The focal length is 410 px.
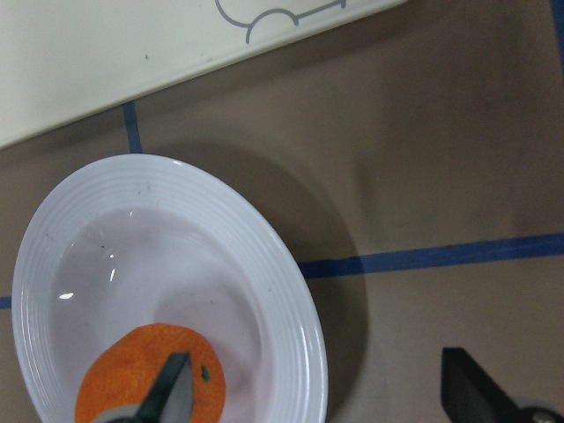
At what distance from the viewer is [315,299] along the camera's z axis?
9.04 inches

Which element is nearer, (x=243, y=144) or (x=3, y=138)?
(x=243, y=144)

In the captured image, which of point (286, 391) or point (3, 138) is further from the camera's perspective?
point (3, 138)

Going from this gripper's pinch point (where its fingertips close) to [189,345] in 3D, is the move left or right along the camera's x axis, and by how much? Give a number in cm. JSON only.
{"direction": "left", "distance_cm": 6.3}

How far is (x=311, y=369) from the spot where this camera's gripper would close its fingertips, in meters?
0.049

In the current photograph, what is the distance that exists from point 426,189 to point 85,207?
199 millimetres

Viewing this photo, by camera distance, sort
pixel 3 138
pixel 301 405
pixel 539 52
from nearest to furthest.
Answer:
pixel 539 52 → pixel 301 405 → pixel 3 138

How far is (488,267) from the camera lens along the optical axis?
19.5 cm

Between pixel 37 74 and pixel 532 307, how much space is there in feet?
1.120

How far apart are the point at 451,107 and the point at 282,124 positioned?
0.285 ft

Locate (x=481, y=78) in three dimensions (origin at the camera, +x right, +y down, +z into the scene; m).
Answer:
(0.091, -0.061, 0.189)

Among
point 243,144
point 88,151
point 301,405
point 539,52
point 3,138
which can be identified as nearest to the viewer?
point 539,52

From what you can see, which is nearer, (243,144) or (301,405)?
(301,405)

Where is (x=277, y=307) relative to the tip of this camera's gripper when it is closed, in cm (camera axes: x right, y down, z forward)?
(-1.5, -0.8, 4.9)

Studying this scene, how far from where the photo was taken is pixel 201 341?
0.232 meters

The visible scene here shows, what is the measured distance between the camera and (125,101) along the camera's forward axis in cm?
26.6

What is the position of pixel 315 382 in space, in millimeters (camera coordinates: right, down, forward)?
(16, 85, 204)

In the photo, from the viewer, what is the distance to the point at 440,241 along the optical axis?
202mm

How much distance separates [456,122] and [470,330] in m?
0.101

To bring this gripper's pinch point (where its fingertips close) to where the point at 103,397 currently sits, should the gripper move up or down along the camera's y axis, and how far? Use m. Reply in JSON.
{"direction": "down", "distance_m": 0.034}

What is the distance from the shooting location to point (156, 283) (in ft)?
0.863

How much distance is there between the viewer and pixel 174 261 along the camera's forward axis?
25.4 cm

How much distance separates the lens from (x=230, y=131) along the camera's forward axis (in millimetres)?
240

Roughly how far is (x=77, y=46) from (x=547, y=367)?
0.332 metres

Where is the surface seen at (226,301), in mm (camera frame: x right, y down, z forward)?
(-35, 54, 246)

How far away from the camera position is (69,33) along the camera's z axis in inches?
10.98

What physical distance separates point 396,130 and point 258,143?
7.6 cm
